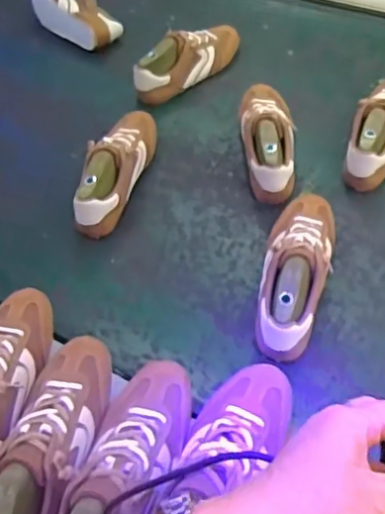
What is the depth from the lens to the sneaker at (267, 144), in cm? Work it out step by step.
Edge pixels: (263, 84), (273, 205)
Actual span across the view ≈ 18.5 cm
Span in the image = sqrt((273 - 263)^2 + (205 - 84)^2) = 121 px
Focal length ≈ 570 px
Depth = focal length * actual span / span in the image = 570 * 18.5 / 121 = 87.1 cm
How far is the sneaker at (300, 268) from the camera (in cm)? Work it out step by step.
Edge pixels: (310, 193), (280, 361)
Actual span across the view ≈ 21.1 cm
Span in the image = sqrt((310 - 280)^2 + (361 - 193)^2) = 171 px
Depth = focal length * actual span / span in the image = 570 * 21.1 / 171 = 70.3 cm
